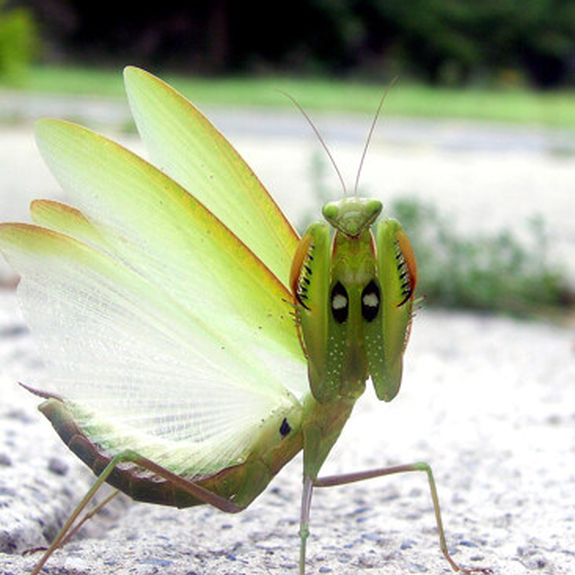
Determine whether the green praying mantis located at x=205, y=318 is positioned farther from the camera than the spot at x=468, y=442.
No
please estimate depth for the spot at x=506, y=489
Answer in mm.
That's 234 mm.
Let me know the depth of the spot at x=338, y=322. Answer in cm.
About 18.5 cm.
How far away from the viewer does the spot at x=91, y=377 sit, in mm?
Around 196 mm.
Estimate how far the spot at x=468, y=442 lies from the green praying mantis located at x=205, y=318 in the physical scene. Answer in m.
That's roughly 0.075 m.
